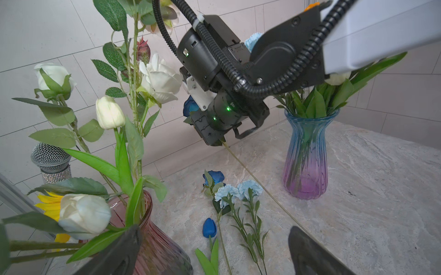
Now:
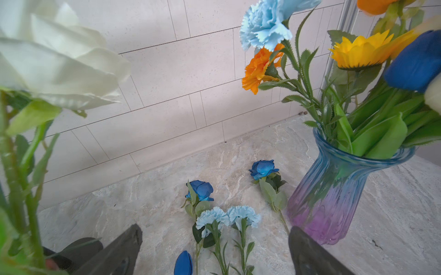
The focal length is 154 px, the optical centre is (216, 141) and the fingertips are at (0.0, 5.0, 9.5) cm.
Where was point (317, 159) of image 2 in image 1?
[294, 134]
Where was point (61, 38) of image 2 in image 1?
[165, 70]
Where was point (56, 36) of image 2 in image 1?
[164, 70]
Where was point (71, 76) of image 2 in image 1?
[168, 84]
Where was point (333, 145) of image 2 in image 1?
[295, 116]
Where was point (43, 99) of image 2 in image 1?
[155, 95]
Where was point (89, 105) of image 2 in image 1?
[168, 99]
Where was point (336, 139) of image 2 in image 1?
[297, 113]
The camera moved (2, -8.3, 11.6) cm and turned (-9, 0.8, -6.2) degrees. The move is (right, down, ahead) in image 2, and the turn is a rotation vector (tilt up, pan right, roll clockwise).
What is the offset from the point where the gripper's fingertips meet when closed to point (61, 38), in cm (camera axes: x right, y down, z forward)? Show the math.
In image 1: (165, 70)
Lens distortion: small
Without the rotation = (165, 70) rotated by (9, -0.8, 6.2) degrees = (168, 32)
Disparity in x = 168 - 61 = 107 px
Pixels from centre = 168 - 216 = -48 px
Depth = (focal length * move right - pixels from centre * move ahead) / disparity = (154 * 2 - (-48) * 11.6) / 107 = (308 - (-556.8)) / 107 = 864.8 / 107 = 8.1 cm
Right of the camera ~ -8.1 cm
Down from the camera ~ -5.1 cm
From the fingertips = (right, down, depth) - fingertips = (-8.1, -5.1, 8.1) - (0.0, 5.0, 9.5) = (-8.1, -10.1, -1.4) cm
Would closing now pinch that exact spot? no
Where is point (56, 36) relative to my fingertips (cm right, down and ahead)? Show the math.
In image 1: (164, 70)
Lens distortion: small
Without the rotation = (164, 70) rotated by (9, -0.8, 6.2) degrees = (167, 32)
Disparity in x = 167 - 56 = 111 px
Pixels from centre = 167 - 216 = -49 px
Depth = (focal length * move right - pixels from centre * move ahead) / disparity = (154 * 2 - (-49) * 11.6) / 111 = (308 - (-568.4)) / 111 = 876.4 / 111 = 7.9 cm
Right of the camera ~ -8.2 cm
Down from the camera ~ -5.1 cm
From the fingertips = (right, down, depth) - fingertips = (-8.2, -5.1, 7.9) - (0.0, 5.0, 9.5) = (-8.2, -10.1, -1.6) cm
Would closing now pinch that exact spot? no
